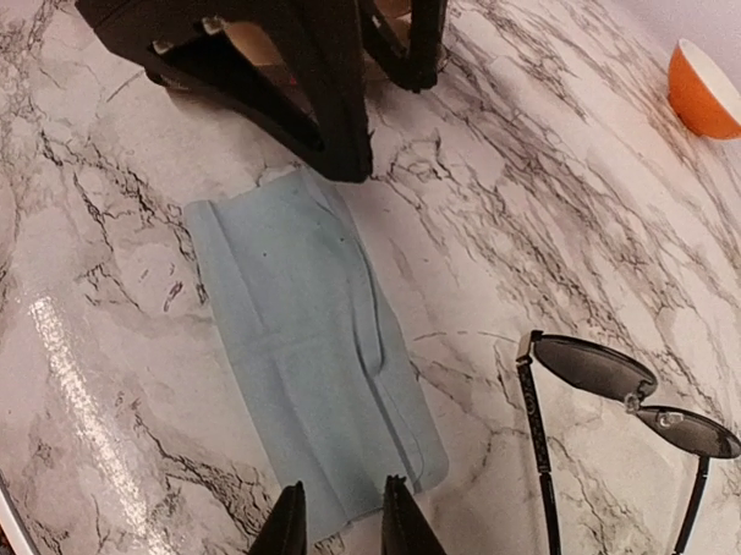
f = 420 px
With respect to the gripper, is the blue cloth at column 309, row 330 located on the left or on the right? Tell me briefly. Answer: Left, as far as I can tell.
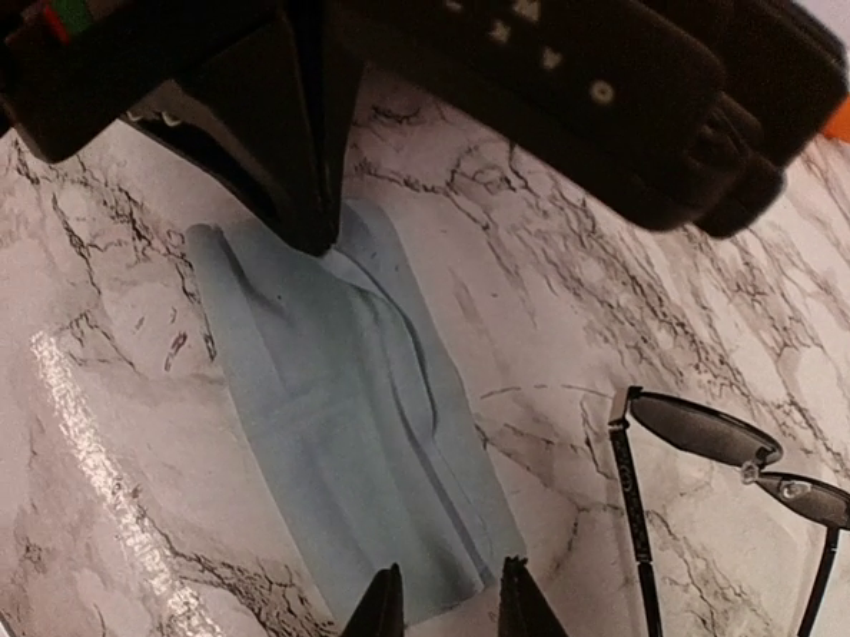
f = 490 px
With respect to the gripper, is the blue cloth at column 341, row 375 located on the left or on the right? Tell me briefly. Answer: Left, as far as I can tell.
